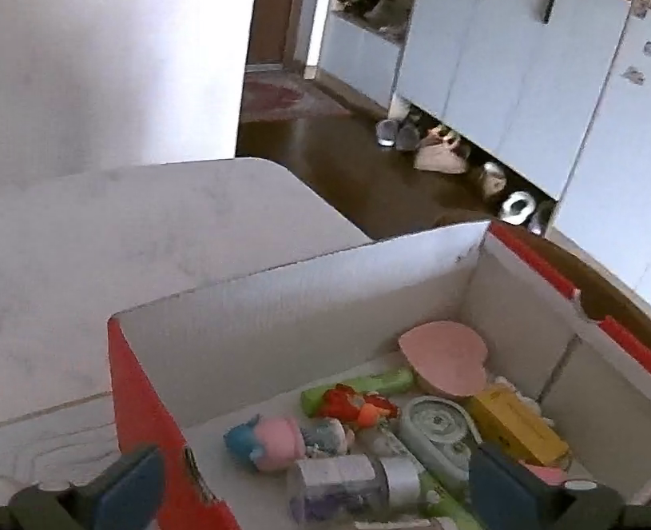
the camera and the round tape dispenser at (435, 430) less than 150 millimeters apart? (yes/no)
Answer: No.
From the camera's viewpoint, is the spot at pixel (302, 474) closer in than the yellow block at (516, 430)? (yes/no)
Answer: Yes.
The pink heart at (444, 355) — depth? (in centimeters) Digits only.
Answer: 41.6
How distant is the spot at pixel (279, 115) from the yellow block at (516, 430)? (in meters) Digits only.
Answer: 2.227
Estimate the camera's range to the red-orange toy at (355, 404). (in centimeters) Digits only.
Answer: 36.5
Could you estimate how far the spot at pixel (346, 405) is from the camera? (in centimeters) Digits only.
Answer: 36.3
